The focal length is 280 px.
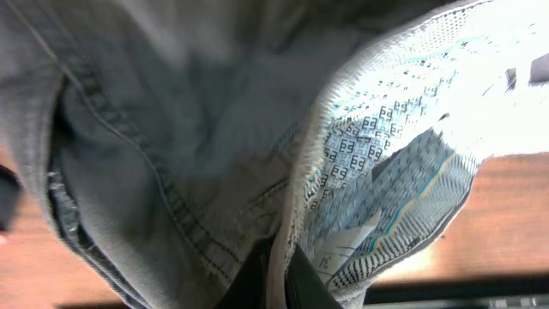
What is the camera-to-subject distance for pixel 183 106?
7.81 inches

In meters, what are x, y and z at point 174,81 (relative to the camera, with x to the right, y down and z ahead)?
(-0.071, -0.050, 0.192)

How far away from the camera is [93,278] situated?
303mm

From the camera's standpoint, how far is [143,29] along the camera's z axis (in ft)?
0.578

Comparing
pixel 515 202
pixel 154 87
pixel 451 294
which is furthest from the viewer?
pixel 451 294

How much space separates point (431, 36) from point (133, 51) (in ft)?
0.581

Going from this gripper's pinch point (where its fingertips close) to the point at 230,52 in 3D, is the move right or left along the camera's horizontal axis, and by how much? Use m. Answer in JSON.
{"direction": "left", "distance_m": 0.029}

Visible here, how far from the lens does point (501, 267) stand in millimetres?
261

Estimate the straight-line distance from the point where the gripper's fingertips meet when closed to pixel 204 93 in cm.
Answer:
13.4

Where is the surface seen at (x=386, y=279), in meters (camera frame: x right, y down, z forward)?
(0.109, 0.124, 0.276)

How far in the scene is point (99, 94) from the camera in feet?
0.659

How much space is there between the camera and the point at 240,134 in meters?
0.199

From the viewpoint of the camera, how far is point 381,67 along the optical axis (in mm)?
124

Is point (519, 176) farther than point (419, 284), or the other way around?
point (419, 284)

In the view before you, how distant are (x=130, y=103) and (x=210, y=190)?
0.285 feet

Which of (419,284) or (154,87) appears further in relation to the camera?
(419,284)

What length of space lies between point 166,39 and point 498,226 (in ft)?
0.986

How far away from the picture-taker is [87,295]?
319 mm

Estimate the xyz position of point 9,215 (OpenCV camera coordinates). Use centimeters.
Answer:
(-24.9, 5.7, 25.8)

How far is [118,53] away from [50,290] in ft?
0.990

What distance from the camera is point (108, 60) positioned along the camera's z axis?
0.625 ft

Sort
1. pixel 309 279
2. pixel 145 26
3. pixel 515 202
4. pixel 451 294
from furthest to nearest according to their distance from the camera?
pixel 451 294, pixel 515 202, pixel 145 26, pixel 309 279

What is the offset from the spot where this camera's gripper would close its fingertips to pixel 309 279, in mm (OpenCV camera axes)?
(8, -5, -31)

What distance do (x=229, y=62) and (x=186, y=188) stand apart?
0.100 meters

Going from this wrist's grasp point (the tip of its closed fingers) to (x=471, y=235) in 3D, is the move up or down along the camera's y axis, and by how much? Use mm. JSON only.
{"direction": "down", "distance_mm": 37}

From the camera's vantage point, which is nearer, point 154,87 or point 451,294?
point 154,87

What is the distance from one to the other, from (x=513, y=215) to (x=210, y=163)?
0.252m
